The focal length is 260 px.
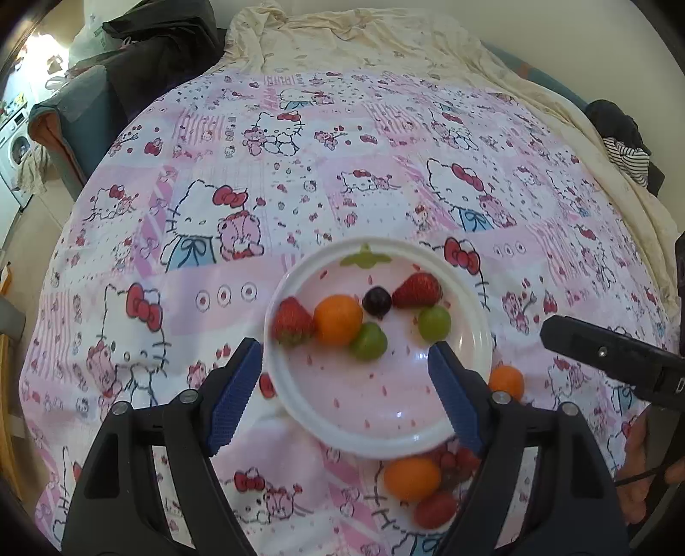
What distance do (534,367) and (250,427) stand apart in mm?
273

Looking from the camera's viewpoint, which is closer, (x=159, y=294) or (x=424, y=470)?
(x=424, y=470)

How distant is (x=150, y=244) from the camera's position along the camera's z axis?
0.698 feet

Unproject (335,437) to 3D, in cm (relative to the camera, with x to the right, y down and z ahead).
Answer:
(-0.6, 11.6, 16.3)

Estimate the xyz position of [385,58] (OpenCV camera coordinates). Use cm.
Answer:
(15.8, -81.7, 74.2)

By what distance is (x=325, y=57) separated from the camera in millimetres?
670

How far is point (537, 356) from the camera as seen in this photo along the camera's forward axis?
0.722 ft

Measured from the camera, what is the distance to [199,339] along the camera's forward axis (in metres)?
0.200

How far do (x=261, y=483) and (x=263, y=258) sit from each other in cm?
19.3

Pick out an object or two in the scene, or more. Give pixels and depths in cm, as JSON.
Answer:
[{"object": "red strawberry", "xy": [291, 321], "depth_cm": 18.6}, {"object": "cream crumpled blanket", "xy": [364, 47], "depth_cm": 79.5}, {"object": "dark purple grape", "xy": [377, 302], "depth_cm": 23.5}, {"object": "pink-and-white cartoon-cat patchwork bedsheet", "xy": [300, 180], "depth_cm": 30.4}, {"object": "small orange mandarin", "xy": [338, 319], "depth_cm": 19.7}, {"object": "green grape", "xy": [369, 341], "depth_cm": 20.2}]

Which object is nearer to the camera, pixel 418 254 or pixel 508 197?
pixel 418 254

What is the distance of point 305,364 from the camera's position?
0.207m

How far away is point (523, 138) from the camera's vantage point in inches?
18.92

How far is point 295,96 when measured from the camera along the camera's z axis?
0.430m

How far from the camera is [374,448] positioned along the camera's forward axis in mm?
161

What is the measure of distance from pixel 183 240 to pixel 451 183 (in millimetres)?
338

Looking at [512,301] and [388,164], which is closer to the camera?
[512,301]

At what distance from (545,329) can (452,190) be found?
0.868 feet
